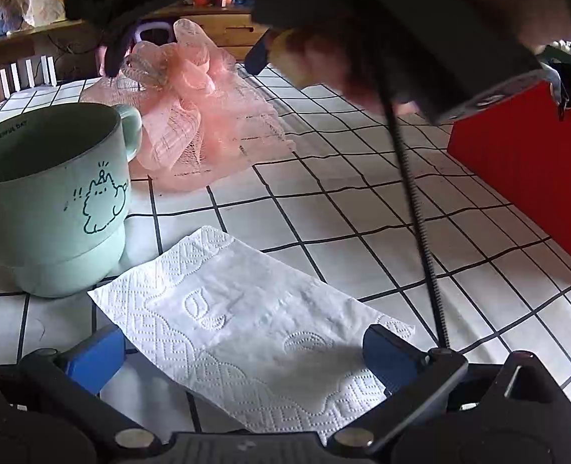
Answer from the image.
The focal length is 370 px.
depth check: the white embossed paper napkin seen at (249, 331) vs the pouf seen at (199, 115), which is farther
=> The pouf.
Find the real distance, not the image one, between the mint-green mug seen at (49, 205) and the red box seen at (549, 175).
=> 32.8 cm.
Which one is more distant from the lens: the red box seen at (549, 175) or the spot at pixel (241, 408)?
=> The red box seen at (549, 175).
